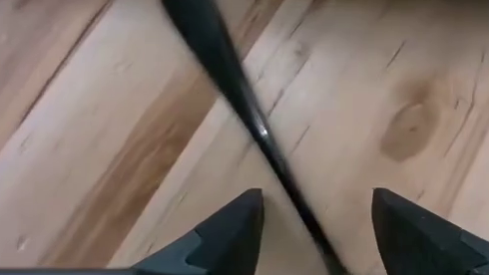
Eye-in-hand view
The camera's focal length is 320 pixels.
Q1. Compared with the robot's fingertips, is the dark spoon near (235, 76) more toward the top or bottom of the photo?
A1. top

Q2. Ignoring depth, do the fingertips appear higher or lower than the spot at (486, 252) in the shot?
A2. higher

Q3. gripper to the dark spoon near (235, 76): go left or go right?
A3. left

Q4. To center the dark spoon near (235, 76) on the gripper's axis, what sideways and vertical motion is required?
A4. 2.8 cm left / 4.2 cm up

